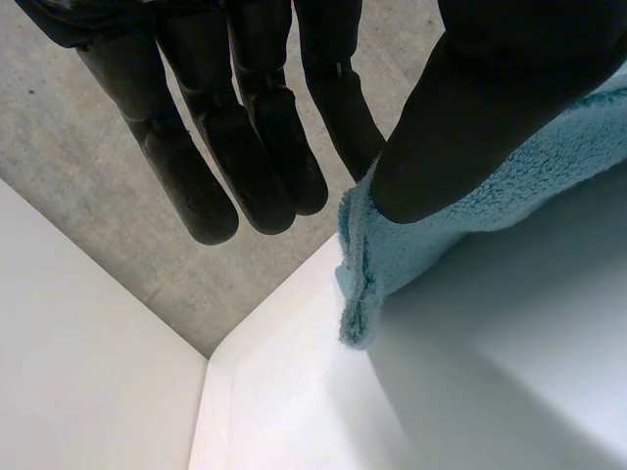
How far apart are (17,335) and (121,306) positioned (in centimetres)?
18.5

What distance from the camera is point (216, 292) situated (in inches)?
25.58

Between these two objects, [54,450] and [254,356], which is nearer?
[54,450]

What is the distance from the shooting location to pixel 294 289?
1.926 ft

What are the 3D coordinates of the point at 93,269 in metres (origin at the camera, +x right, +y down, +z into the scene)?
(-0.333, 0.048, 0.576)

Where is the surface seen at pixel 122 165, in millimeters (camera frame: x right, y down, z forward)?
(-296, -112, 591)

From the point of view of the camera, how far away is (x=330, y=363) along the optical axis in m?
0.351

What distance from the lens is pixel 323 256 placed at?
61.1cm

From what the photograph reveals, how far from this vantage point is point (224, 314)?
25.93 inches

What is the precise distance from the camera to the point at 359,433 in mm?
260

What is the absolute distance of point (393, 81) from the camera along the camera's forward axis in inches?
25.24

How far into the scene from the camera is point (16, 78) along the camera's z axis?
546 mm

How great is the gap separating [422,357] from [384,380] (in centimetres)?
3.4

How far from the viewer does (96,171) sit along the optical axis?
0.586 meters

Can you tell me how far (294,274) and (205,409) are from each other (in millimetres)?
246

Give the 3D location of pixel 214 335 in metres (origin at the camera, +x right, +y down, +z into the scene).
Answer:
(-0.173, 0.167, 0.661)

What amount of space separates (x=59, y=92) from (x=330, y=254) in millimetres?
466

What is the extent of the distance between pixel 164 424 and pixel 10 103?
501 millimetres

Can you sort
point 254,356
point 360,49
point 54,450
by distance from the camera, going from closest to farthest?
point 54,450 < point 254,356 < point 360,49

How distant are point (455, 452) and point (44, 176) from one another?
25.34 inches

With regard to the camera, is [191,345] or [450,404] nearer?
[450,404]

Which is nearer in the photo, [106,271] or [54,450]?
[54,450]

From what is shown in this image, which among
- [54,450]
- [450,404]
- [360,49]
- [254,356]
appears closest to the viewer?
[450,404]
